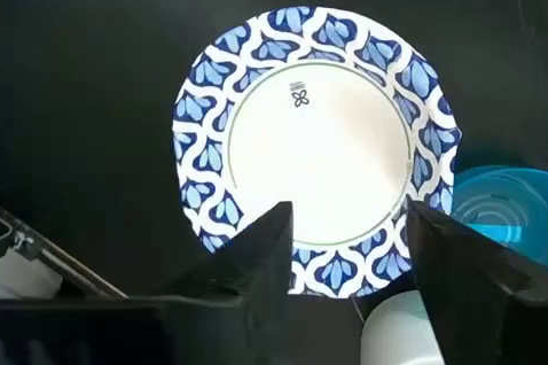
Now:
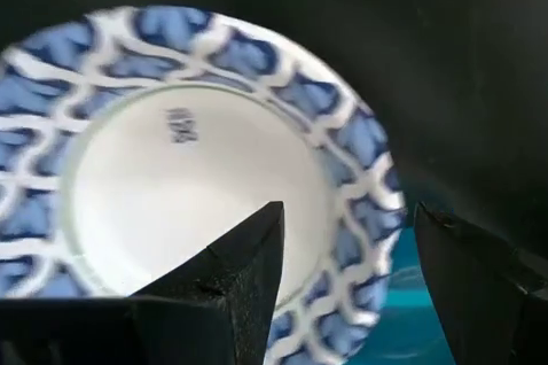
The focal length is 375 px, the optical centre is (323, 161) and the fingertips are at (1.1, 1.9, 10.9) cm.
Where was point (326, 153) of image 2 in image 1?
[399, 99]
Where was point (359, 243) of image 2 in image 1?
[428, 163]
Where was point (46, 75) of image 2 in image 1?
[223, 59]
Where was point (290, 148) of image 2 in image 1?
[375, 102]
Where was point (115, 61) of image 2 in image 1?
[259, 46]
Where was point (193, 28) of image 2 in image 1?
[303, 17]
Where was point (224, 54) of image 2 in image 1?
[322, 31]
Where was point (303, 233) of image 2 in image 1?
[392, 168]
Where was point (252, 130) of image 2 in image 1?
[347, 92]
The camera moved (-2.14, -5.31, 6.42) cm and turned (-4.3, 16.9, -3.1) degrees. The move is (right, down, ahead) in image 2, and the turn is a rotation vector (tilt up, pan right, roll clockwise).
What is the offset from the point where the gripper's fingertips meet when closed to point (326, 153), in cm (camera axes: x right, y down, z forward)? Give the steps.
Same point in image 1: (399, 99)
Lens distortion: small
Corrected for the turn = (399, 99) rotated by (4.3, -16.9, 3.1) degrees = (292, 72)
Shift in y = 72 − 153 = -81 px
Pixels from centre = 72 − 161 = -89 px
Depth = (focal length × move down − pixels from centre × move ahead) / shift = (375 × (-5.31) − (-89) × 6.42) / (-81) = (-1991.25 − (-571.38)) / (-81) = -1419.87 / (-81) = 17.5 cm
Right of the camera = (x − centre x) × depth / focal length = (326 − 323) × 17.5 / 375 = 0.1 cm
Down from the camera = (y − centre y) × depth / focal length = (153 − 161) × 17.5 / 375 = -0.4 cm
Offset = (right, down, depth) − fingertips = (0.1, -0.4, 17.5) − (1.1, 1.9, 10.9) = (-1.0, -2.3, 6.6) cm
If I closed now, would that point be between the fingertips? no
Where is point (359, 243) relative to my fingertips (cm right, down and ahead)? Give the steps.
Same point in image 1: (428, 163)
Lens distortion: small
Corrected for the turn = (428, 163) rotated by (4.3, -16.9, 3.1) degrees = (315, 138)
Shift in y = 138 − 243 = -105 px
Pixels from centre = 138 − 161 = -23 px
Depth = (focal length × move down − pixels from centre × move ahead) / shift = (375 × (-5.31) − (-23) × 6.42) / (-105) = (-1991.25 − (-147.66)) / (-105) = -1843.59 / (-105) = 17.6 cm
Right of the camera = (x − centre x) × depth / focal length = (359 − 323) × 17.6 / 375 = 1.7 cm
Down from the camera = (y − centre y) × depth / focal length = (243 − 161) × 17.6 / 375 = 3.8 cm
Offset = (right, down, depth) − fingertips = (1.7, 3.8, 17.6) − (1.1, 1.9, 10.9) = (0.6, 1.9, 6.7) cm
If I closed now, would that point be between the fingertips? no
